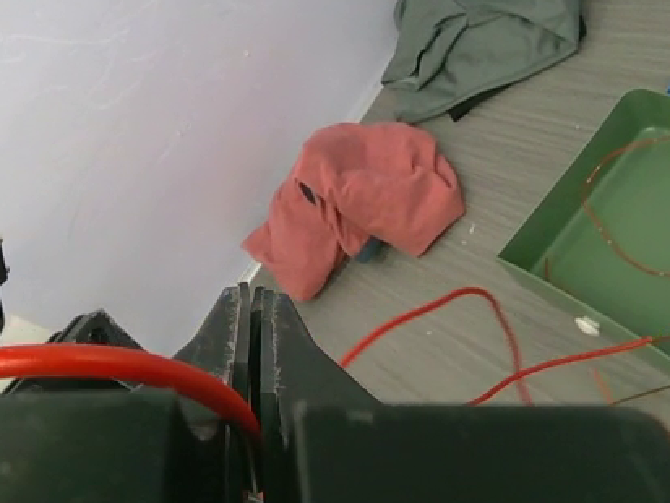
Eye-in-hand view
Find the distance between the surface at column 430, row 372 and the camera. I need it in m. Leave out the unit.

0.635

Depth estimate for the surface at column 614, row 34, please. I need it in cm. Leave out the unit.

68.4

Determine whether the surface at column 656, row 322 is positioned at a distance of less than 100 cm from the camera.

yes

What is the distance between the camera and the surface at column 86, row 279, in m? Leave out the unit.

0.769

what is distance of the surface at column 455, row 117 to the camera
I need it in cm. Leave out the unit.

75.6

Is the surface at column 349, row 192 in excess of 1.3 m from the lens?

no

